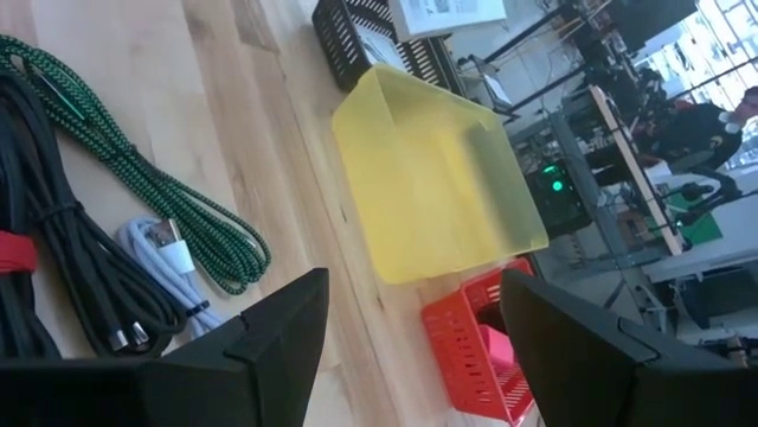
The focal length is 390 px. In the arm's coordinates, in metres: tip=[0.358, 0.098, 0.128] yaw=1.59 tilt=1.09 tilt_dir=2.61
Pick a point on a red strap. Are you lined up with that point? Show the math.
Red strap: pixel (17, 244)
Spot straight below the gripper: (199, 346)
Offset right in the image ≈ -0.086 m
Offset up in the image ≈ 0.024 m
Image right, in the arm's axes = (cos(yaw), sin(yaw)) = (cos(1.59), sin(1.59)) = (-0.019, 1.000)
Image up, in the arm's axes = (-sin(yaw), cos(yaw)) = (-1.000, -0.019)
Move = offset right · image right + offset up · image up = -0.086 · (-0.019, 1.000) + 0.024 · (-1.000, -0.019) = (-0.022, -0.086) m
Target = tip + move = (0.358, 0.098) + (-0.022, -0.086) = (0.336, 0.012) m
Distance to move = √((-0.022)² + (-0.086)²) = 0.089 m
Lined up (within 0.02 m)? 0.089 ≥ 0.02, so no
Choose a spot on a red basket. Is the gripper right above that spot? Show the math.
Red basket: pixel (488, 393)
Spot straight below the gripper: (199, 346)
Offset right in the image ≈ 0.208 m
Offset up in the image ≈ -0.014 m
Image right, in the arm's axes = (cos(yaw), sin(yaw)) = (cos(1.59), sin(1.59)) = (-0.019, 1.000)
Image up, in the arm's axes = (-sin(yaw), cos(yaw)) = (-1.000, -0.019)
Move = offset right · image right + offset up · image up = 0.208 · (-0.019, 1.000) + (-0.014) · (-1.000, -0.019) = (0.010, 0.208) m
Target = tip + move = (0.358, 0.098) + (0.010, 0.208) = (0.368, 0.306) m
Distance to move = √(0.010² + 0.208²) = 0.208 m
Lined up (within 0.02 m)? 0.208 ≥ 0.02, so no
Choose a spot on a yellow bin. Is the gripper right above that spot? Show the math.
Yellow bin: pixel (448, 214)
Spot straight below the gripper: (199, 346)
Offset right in the image ≈ 0.253 m
Offset up in the image ≈ 0.181 m
Image right, in the arm's axes = (cos(yaw), sin(yaw)) = (cos(1.59), sin(1.59)) = (-0.019, 1.000)
Image up, in the arm's axes = (-sin(yaw), cos(yaw)) = (-1.000, -0.019)
Move = offset right · image right + offset up · image up = 0.253 · (-0.019, 1.000) + 0.181 · (-1.000, -0.019) = (-0.186, 0.250) m
Target = tip + move = (0.358, 0.098) + (-0.186, 0.250) = (0.172, 0.348) m
Distance to move = √((-0.186)² + 0.250²) = 0.312 m
Lined up (within 0.02 m)? 0.312 ≥ 0.02, so no
